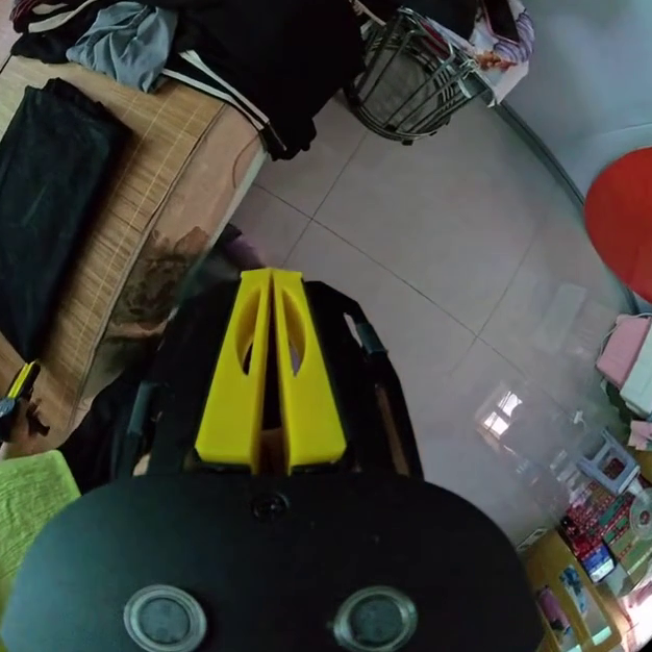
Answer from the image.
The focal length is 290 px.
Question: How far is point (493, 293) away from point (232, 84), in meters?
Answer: Best guess: 0.962 meters.

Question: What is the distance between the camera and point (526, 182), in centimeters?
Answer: It's 82.8 centimeters away.

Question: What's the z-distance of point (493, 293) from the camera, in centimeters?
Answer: Around 91.6 centimeters.

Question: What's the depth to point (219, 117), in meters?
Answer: The depth is 0.320 meters.

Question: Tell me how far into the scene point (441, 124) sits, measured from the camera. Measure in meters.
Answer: Approximately 0.673 meters.

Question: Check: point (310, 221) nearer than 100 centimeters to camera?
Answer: Yes

